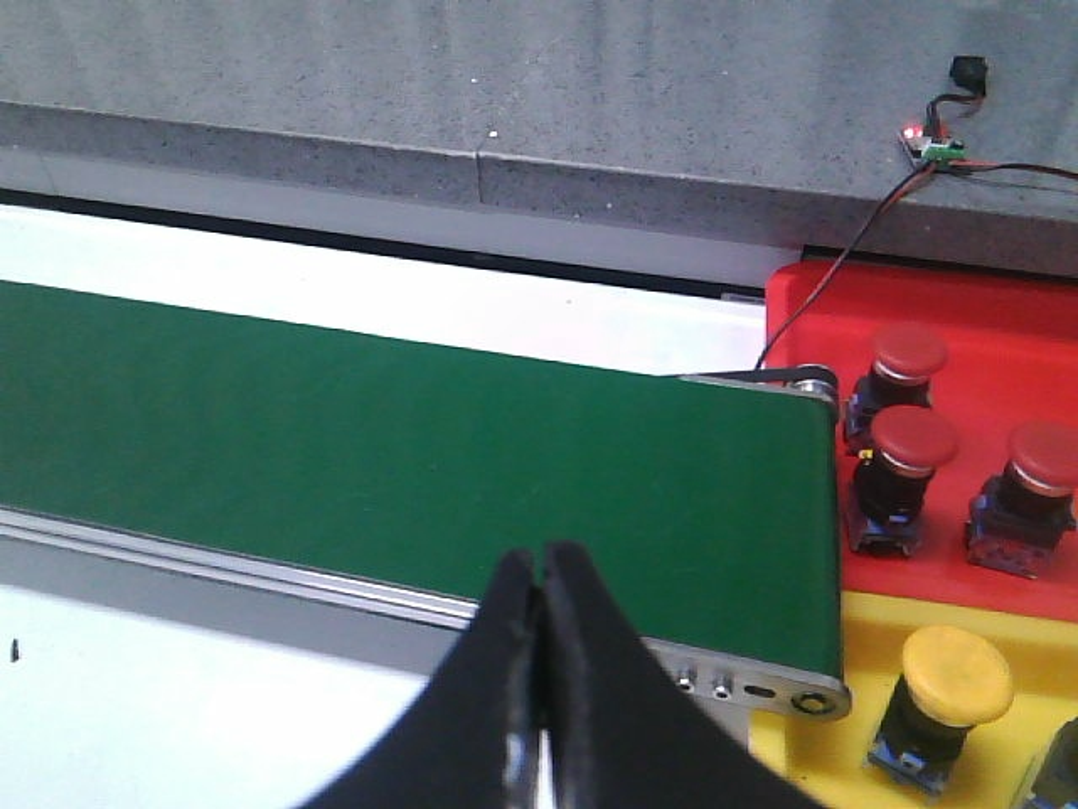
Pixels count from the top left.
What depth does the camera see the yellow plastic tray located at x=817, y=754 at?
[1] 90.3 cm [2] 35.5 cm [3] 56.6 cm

2

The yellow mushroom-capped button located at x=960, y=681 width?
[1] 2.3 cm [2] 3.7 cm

2

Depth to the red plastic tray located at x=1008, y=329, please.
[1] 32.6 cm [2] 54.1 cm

2

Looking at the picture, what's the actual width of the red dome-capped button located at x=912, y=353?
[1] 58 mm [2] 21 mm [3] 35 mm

3

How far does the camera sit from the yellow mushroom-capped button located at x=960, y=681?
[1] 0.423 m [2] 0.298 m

2

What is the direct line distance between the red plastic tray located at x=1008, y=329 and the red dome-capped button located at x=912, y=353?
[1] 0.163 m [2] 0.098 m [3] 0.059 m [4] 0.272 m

1

